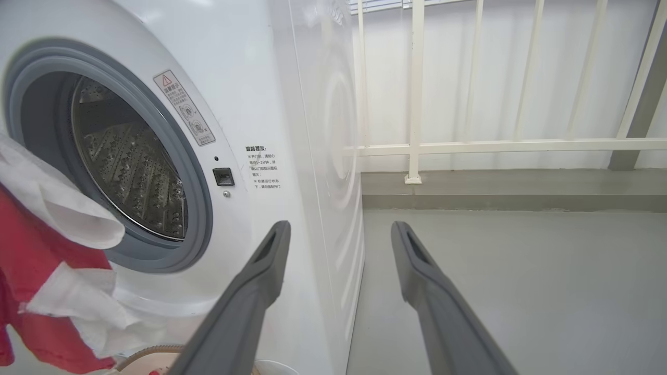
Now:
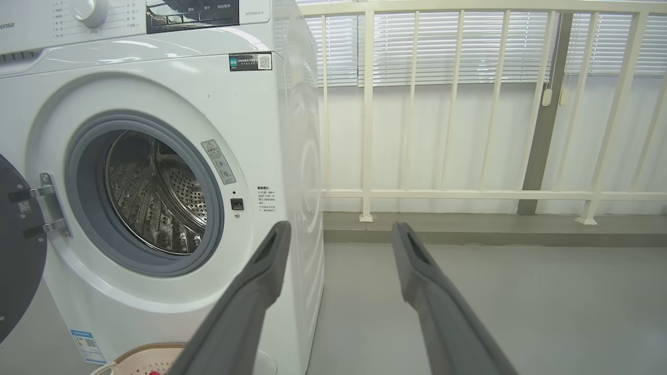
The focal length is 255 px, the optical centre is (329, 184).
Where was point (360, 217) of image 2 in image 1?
[406, 179]
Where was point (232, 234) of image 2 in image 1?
[225, 222]
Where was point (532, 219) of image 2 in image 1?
[628, 176]
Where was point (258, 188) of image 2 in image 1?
[248, 150]
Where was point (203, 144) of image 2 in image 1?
[156, 79]
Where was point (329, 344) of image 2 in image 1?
[373, 342]
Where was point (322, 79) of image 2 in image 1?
[356, 3]
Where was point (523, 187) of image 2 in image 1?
[628, 133]
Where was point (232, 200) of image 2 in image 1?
[216, 170]
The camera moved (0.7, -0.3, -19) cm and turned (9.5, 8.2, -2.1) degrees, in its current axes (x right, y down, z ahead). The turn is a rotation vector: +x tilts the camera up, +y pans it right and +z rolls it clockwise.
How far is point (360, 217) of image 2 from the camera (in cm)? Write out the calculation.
Match in image 1: (406, 179)
Lens distortion: small
Corrected for the turn = (406, 179) rotated by (-9.5, -8.2, 2.1) degrees = (367, 223)
Parallax in x = 367 − 360 = 7 px, too small to triangulate
Depth by eye ≈ 125.8 cm
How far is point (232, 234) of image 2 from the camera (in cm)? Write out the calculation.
Match in image 1: (225, 222)
Lens distortion: small
Corrected for the turn = (225, 222) rotated by (-9.5, -8.2, 2.1) degrees = (172, 266)
Parallax in x = 172 − 232 = -60 px
Pixels from centre = 172 − 329 = -157 px
Depth = (focal length × move right − pixels from centre × move ahead) / parallax = (255 × 0.7 − (-157) × (-19)) / (-60) = (178.5 − 2983) / (-60) = -2804.5 / (-60) = 46.7 cm
